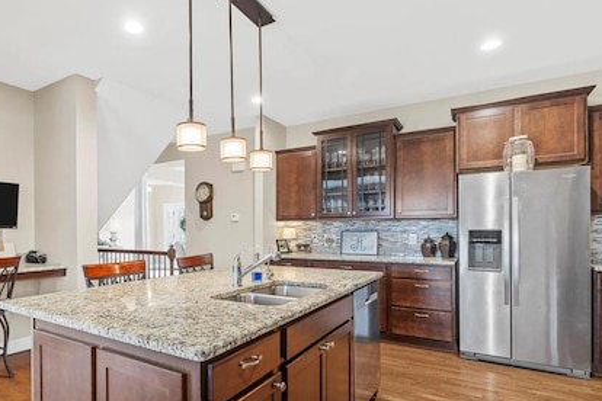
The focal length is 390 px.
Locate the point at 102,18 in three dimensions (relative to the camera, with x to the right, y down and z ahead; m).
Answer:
(-1.43, -1.30, 2.70)

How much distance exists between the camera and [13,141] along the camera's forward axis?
361cm

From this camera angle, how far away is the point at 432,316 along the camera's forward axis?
4186mm

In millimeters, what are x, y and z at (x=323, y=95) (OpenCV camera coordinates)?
(212, -1192, 4686)

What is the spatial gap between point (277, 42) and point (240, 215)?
268 cm

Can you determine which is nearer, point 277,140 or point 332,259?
point 332,259

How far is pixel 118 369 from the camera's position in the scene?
1.19 meters

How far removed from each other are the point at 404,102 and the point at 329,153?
41.3 inches

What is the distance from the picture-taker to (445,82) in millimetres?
4527

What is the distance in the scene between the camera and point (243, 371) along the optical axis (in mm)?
1250

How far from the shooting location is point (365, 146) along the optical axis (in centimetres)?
495

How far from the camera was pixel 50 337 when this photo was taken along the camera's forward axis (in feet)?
4.53

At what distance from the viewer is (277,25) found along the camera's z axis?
305cm

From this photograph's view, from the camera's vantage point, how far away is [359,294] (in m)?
2.55

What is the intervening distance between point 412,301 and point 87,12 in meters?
3.93

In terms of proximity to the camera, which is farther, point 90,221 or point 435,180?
point 435,180

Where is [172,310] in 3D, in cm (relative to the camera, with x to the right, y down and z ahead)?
(-55, 47, 154)

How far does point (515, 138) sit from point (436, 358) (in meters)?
2.22

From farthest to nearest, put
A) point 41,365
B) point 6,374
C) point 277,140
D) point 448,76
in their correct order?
point 277,140
point 448,76
point 6,374
point 41,365

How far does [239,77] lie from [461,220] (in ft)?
8.56

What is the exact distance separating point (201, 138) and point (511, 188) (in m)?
2.98

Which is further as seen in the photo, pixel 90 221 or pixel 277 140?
pixel 277 140

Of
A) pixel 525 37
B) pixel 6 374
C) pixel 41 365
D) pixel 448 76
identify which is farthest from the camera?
pixel 448 76
